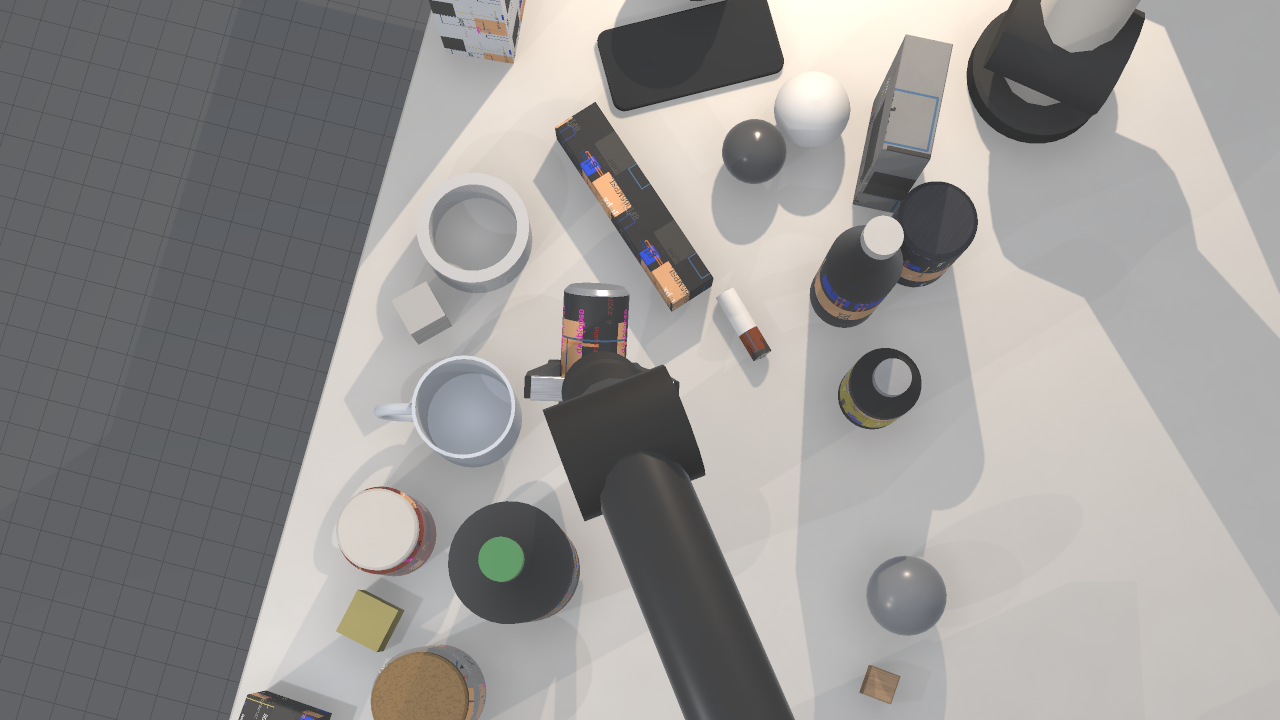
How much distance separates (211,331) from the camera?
2250 mm

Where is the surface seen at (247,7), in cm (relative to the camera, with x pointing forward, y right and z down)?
(232.1, -55.9, -50.2)

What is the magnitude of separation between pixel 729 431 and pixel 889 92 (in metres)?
0.321

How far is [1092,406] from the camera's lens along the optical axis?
1427mm

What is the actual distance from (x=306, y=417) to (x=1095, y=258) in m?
1.178

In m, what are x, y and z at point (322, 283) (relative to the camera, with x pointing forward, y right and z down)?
(2.262, -0.441, -0.106)

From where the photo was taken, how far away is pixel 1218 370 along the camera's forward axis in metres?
1.433

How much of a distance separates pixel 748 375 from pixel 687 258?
0.117 m

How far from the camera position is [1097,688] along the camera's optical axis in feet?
4.562

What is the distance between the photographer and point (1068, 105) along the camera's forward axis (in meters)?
1.432

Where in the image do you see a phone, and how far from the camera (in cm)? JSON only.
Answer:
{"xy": [689, 52], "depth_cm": 146.5}

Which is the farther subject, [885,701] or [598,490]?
[885,701]

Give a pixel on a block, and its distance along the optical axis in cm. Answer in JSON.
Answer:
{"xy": [879, 684], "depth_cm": 136.5}

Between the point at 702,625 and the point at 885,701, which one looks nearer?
the point at 702,625

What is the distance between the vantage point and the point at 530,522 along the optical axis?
3.789 feet

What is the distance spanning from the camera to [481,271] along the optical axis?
1.393 metres

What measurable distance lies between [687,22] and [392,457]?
0.470 meters

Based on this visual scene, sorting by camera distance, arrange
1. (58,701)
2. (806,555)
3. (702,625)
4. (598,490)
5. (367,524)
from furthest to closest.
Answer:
(58,701) → (806,555) → (367,524) → (598,490) → (702,625)

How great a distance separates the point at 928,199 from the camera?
132.9 centimetres
